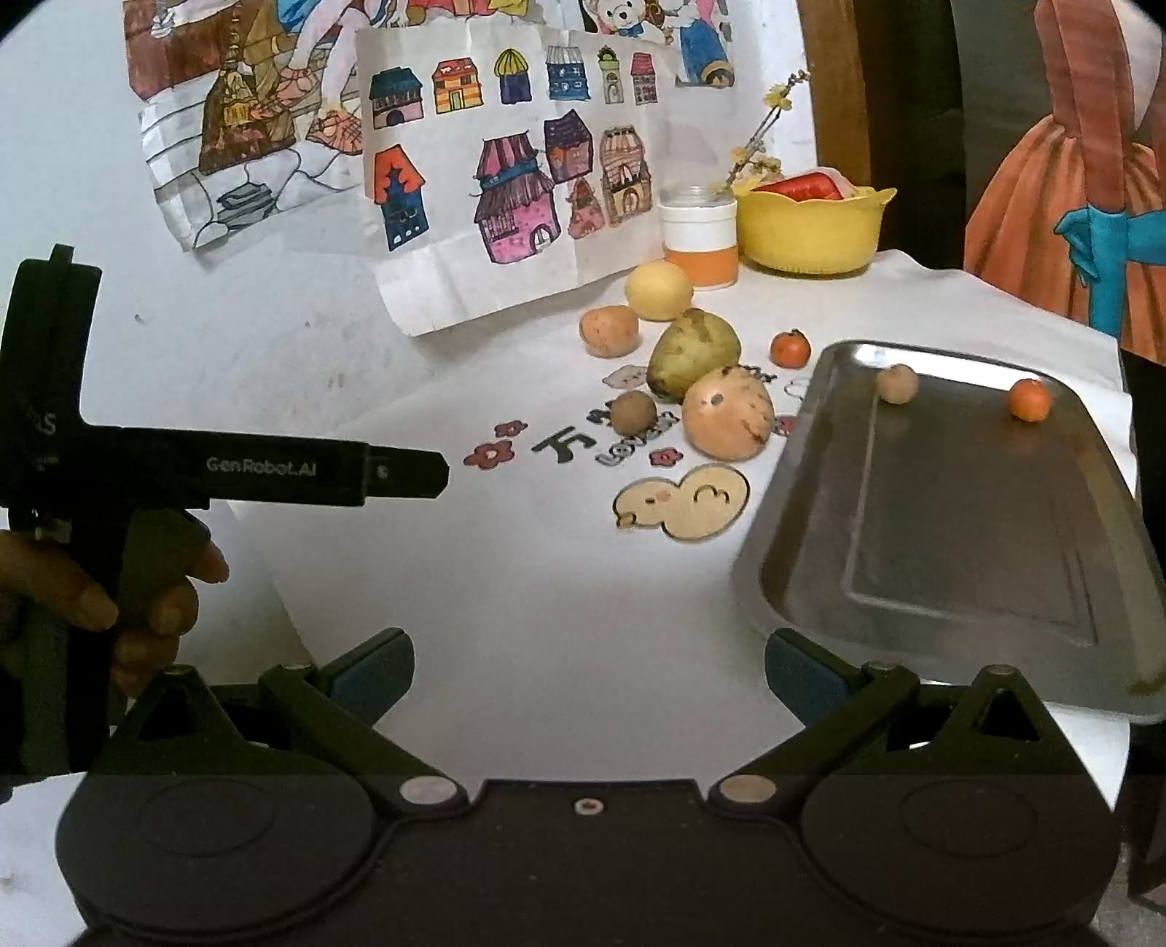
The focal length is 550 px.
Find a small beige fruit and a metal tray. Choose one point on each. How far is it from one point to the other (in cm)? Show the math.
Small beige fruit: at (633, 412), depth ≈ 31.6 cm
Metal tray: at (945, 537), depth ≈ 21.7 cm
Difference across the image ≈ 15.8 cm
Depth difference = 31.6 − 21.7 = 9.9 cm
Distance = √(difference across the image² + depth difference²) = √(15.8² + 9.9²) = 18.6 cm
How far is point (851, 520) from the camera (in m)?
0.239
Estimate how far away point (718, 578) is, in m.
0.226
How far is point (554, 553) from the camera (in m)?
0.255
